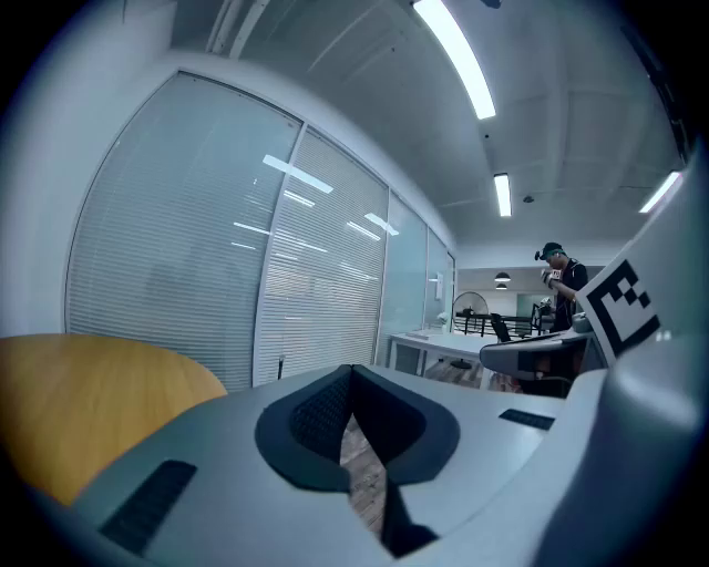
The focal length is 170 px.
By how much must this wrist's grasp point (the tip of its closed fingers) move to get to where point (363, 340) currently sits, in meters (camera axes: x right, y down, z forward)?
(0.082, 0.447, 1.328)

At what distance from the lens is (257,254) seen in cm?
84.8

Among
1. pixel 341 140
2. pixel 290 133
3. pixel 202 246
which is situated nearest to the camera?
pixel 202 246

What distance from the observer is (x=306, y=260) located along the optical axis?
1.061 m

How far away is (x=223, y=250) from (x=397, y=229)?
1.685m

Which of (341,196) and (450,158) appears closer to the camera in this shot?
(341,196)

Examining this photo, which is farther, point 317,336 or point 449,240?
point 449,240

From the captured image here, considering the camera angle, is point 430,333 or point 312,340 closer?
point 312,340

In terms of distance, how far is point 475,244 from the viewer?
3736mm

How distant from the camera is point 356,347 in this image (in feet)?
4.495

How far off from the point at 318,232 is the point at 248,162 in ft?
2.092

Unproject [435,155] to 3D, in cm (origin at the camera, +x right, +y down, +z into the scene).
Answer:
(144.9, -227.8, 234.5)

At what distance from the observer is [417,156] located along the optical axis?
247.0 cm

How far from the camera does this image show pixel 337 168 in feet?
4.085

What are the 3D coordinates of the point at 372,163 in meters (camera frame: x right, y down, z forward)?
(0.207, -1.320, 1.582)

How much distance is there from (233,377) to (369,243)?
1423 millimetres

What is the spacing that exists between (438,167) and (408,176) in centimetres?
107.0

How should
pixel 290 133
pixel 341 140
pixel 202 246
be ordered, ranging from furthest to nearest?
pixel 341 140
pixel 290 133
pixel 202 246

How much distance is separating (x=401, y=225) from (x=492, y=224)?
3451mm

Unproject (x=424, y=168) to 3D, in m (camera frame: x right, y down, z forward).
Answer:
(1.334, -2.173, 2.636)

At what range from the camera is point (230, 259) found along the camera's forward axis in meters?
0.748

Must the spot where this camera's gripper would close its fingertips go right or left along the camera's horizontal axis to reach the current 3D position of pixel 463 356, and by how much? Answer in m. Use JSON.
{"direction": "right", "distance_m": 0.882}

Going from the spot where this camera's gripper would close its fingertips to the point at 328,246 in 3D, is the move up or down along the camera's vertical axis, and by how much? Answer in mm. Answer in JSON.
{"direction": "up", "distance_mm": 329}

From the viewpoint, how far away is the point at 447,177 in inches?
107.40

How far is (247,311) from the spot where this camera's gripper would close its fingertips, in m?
0.904

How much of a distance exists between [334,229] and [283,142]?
2.454 feet

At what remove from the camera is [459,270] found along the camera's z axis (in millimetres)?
4027
